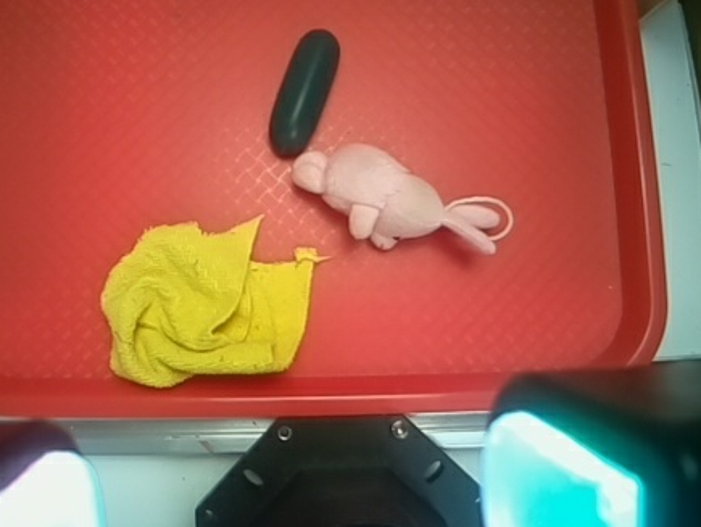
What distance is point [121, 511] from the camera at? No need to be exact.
roughly 28 centimetres
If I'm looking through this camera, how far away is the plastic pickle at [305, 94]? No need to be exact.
roughly 29 centimetres
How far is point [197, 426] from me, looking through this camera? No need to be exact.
roughly 29 centimetres
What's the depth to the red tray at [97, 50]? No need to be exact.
roughly 30 centimetres
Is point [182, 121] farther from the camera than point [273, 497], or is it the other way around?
point [182, 121]
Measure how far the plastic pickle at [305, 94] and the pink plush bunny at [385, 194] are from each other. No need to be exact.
roughly 8 centimetres
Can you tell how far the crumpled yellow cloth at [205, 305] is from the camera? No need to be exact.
roughly 27 centimetres
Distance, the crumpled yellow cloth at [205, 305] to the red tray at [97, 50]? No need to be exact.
roughly 17 centimetres
